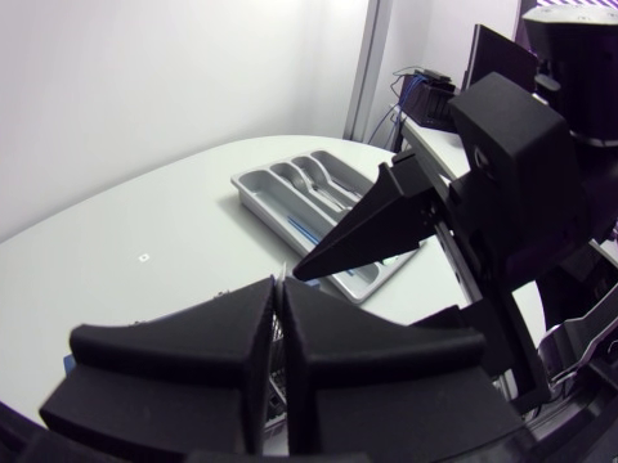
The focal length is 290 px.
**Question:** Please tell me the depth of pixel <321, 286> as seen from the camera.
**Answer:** 488 mm.

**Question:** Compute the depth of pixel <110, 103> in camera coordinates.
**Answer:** 485 mm.

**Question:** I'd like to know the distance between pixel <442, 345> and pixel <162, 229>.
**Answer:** 566 mm.

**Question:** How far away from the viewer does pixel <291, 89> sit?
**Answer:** 922 mm.

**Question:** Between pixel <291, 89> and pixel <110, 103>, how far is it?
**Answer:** 617 mm.

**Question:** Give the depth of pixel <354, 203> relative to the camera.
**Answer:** 645 mm.

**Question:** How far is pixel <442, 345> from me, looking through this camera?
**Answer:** 44 mm.

